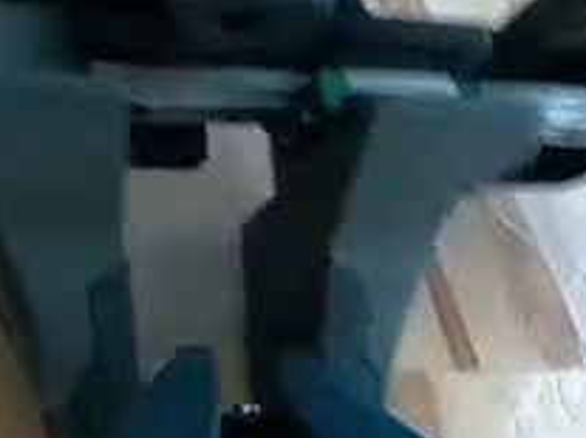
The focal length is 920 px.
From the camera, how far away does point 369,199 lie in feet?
0.47

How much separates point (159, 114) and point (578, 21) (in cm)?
7.0

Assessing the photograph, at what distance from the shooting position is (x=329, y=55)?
156 millimetres

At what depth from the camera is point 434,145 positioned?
0.479ft

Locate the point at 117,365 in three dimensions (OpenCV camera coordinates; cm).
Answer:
(-2.6, 2.1, 13.1)

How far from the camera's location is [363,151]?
0.463ft

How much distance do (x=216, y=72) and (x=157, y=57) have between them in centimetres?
1.1

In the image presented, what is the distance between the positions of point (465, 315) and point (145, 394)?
0.10 metres

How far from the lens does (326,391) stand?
92mm

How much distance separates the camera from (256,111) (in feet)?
0.52

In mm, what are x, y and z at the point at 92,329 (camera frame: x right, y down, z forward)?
(-29, 16, 130)

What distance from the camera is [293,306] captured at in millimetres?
147

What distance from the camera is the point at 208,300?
0.17 metres

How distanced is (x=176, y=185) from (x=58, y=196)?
62 millimetres

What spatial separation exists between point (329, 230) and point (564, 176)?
7.5 centimetres

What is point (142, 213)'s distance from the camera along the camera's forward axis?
0.18 metres

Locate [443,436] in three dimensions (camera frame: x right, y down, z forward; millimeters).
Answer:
(25, 37, 159)
